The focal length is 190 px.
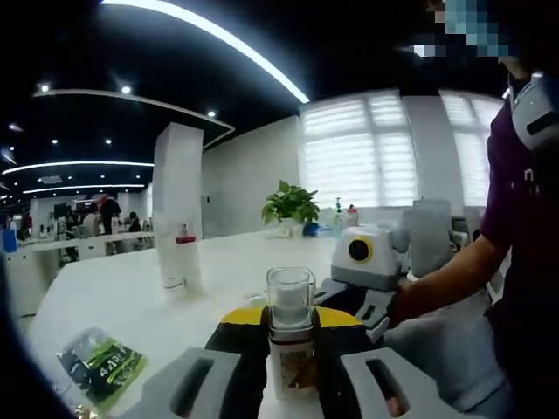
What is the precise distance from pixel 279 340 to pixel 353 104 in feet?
9.888

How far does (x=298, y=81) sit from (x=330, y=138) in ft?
3.236

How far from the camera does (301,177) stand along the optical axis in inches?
107.90

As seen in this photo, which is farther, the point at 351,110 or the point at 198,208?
the point at 198,208

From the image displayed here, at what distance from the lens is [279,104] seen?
8.585 feet

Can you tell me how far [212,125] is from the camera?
2.983 meters

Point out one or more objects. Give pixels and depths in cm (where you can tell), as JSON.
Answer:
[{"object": "green packet", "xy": [101, 367]}, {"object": "bottle", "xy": [290, 370], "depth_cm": 8.5}, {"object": "tall bottles", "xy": [179, 257], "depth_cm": 32.3}, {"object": "potted plant", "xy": [293, 205], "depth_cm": 117.7}]

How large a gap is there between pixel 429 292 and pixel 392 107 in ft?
9.238

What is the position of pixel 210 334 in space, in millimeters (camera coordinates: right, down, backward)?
(-107, 162, -209)

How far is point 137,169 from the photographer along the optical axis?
365.8cm

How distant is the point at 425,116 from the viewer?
1739 millimetres

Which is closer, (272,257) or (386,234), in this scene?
(386,234)

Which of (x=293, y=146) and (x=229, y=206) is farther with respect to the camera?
(x=229, y=206)

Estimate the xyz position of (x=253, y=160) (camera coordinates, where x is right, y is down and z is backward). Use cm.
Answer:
(-59.6, -107.5, -317.0)

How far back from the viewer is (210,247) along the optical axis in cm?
90.6

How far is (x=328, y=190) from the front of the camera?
2.558 meters

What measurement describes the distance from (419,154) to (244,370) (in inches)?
106.69

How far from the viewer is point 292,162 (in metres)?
2.802
